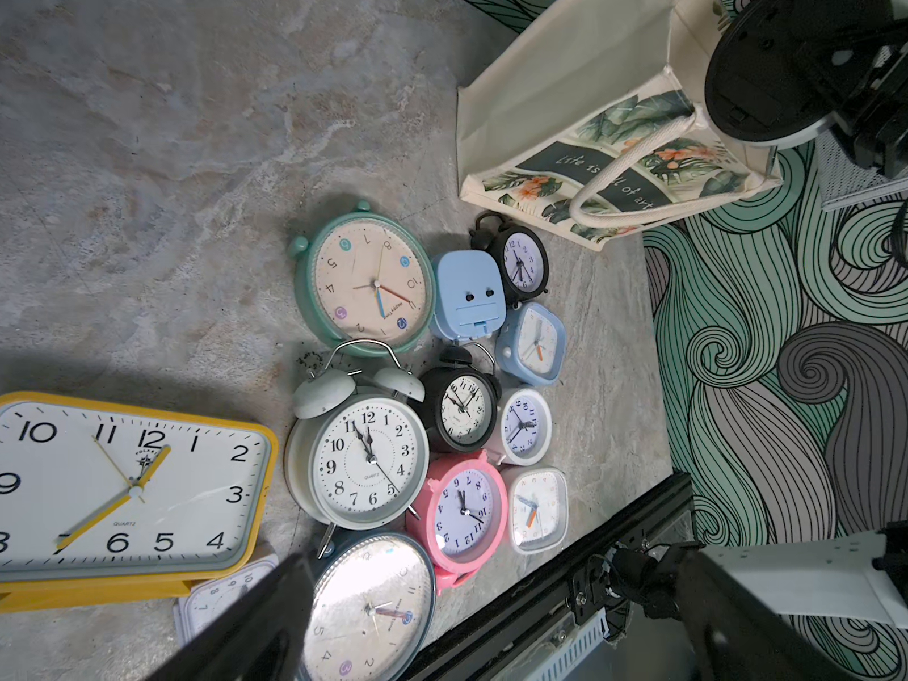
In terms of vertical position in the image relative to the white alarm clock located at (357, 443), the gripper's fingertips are further down.
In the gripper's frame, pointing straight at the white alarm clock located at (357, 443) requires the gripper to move down.
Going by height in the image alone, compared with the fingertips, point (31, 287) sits higher.
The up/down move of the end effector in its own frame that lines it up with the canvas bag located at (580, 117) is 4.2 in up.
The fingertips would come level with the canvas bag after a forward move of 12.9 in.
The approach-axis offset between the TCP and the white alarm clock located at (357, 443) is 7.4 in.
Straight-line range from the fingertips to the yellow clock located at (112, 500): 10.9 in.
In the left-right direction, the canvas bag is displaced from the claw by 3.0 in to the right.
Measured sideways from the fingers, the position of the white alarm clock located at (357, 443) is 4.5 in to the left.
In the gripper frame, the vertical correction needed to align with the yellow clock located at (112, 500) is 3.8 in down.
